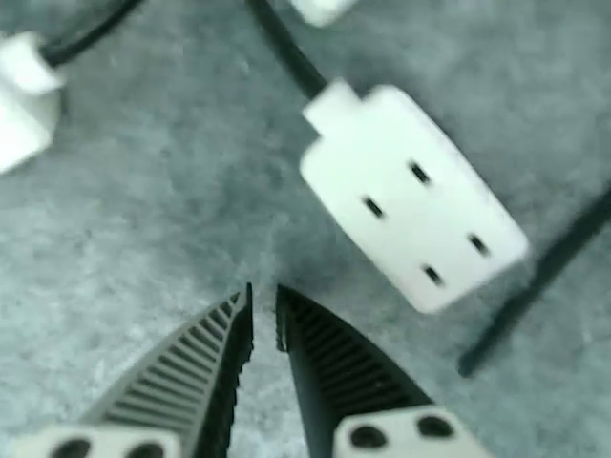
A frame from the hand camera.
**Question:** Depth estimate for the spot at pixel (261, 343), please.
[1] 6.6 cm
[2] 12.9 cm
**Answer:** [2] 12.9 cm

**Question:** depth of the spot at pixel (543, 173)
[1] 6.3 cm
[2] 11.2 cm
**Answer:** [2] 11.2 cm

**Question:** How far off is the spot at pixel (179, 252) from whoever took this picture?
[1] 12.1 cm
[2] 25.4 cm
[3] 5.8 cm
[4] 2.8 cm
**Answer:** [1] 12.1 cm

